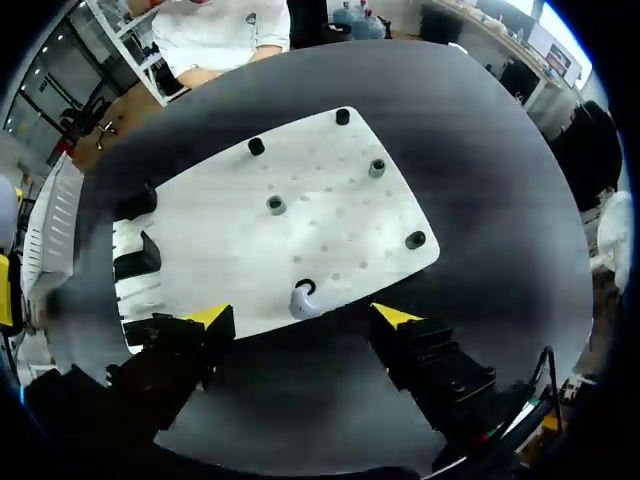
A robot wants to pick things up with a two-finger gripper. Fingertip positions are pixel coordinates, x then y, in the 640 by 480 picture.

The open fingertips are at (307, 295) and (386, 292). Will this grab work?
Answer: No

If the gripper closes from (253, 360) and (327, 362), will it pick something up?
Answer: No

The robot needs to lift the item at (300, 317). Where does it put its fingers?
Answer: [[272, 310], [344, 297]]

